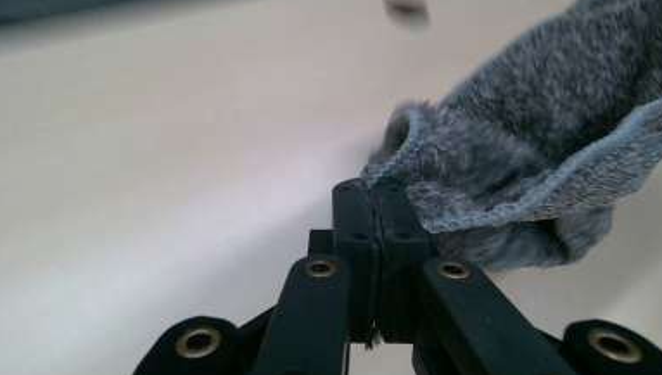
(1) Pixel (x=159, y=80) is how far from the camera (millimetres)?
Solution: 281 mm
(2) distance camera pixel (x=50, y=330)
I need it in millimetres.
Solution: 180 mm
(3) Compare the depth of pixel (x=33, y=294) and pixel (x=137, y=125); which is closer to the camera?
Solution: Pixel (x=33, y=294)
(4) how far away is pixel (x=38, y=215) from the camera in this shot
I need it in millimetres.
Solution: 210 mm
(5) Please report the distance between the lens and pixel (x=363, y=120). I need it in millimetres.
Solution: 291 mm
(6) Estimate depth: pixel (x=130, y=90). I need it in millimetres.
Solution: 271 mm
